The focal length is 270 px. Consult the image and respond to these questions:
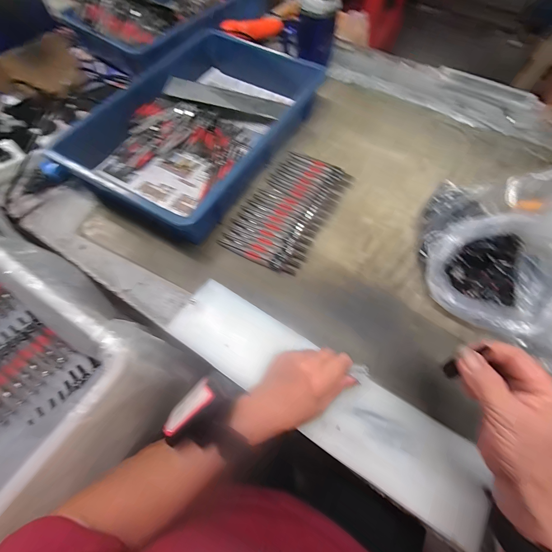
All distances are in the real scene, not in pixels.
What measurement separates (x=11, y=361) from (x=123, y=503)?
350 millimetres

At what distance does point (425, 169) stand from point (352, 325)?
0.33 m

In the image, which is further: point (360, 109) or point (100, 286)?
point (360, 109)

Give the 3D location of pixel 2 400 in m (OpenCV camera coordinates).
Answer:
(-0.408, 0.185, 0.410)

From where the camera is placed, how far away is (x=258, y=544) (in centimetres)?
25.2

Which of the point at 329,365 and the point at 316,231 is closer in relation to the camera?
the point at 329,365

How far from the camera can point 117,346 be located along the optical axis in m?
0.27

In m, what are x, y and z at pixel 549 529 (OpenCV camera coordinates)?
(0.184, 0.171, 0.186)

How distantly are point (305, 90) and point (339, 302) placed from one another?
0.37 m

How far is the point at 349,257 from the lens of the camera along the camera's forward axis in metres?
0.42

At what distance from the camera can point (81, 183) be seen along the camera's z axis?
475mm

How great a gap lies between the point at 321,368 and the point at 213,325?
156mm

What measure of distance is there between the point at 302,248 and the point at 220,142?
27.3 centimetres

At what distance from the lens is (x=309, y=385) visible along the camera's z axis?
0.887 ft

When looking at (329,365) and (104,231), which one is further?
(104,231)

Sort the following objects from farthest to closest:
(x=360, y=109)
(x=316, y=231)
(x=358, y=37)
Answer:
(x=358, y=37) → (x=360, y=109) → (x=316, y=231)

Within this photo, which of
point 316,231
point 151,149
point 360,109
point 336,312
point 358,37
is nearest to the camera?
point 336,312

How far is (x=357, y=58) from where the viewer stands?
2.179ft

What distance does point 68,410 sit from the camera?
9.59 inches

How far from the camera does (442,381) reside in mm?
331

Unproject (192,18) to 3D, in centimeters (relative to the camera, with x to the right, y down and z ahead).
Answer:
(-18.3, -56.5, 60.4)

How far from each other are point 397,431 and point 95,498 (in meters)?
0.31

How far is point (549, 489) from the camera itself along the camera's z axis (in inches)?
7.39
